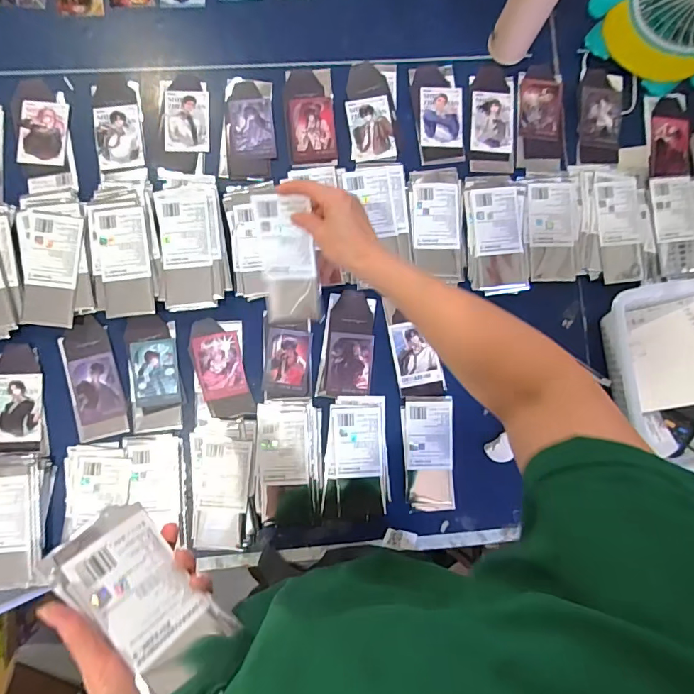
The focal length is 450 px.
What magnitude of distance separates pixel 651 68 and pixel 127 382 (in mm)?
968

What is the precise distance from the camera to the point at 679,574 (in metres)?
0.202

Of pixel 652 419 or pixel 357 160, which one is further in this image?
pixel 357 160

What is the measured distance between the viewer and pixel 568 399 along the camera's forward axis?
34.6cm

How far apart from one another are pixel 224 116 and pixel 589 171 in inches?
23.06

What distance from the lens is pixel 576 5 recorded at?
717mm

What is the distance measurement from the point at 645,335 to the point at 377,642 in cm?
62.9

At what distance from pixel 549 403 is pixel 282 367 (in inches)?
16.11

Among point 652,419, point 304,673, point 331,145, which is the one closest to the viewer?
point 304,673

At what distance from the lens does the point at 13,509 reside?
2.028 ft

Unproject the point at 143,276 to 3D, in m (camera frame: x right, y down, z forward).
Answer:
(-0.293, -0.102, 0.651)

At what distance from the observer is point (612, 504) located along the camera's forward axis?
0.799 feet

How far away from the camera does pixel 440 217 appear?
68.4 centimetres

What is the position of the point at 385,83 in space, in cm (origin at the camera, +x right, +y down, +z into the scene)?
(6.2, -42.1, 72.1)

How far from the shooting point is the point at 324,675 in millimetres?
242

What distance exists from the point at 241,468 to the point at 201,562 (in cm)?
14.4

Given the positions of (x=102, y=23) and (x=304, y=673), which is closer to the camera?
(x=304, y=673)

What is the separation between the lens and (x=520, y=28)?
0.680m

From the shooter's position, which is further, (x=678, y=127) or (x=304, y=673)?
(x=678, y=127)

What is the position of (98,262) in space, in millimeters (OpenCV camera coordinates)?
(-358, -122, 652)

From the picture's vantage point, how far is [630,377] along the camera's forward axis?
2.050 feet

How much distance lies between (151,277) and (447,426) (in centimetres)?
48.8

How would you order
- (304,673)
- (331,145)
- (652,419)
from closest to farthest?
(304,673), (652,419), (331,145)
